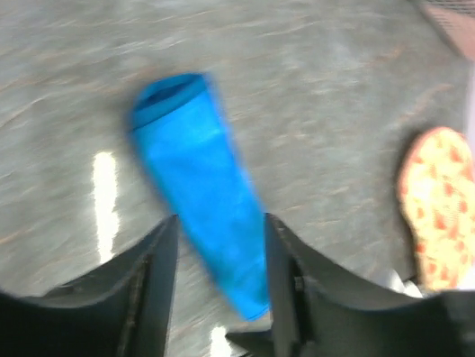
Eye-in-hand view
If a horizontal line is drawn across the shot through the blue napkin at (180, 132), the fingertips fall below it.
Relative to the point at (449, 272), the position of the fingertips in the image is higher.
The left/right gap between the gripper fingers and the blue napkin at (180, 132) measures 3.4 cm to the left.
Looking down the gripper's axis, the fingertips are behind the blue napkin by 13.2 cm.
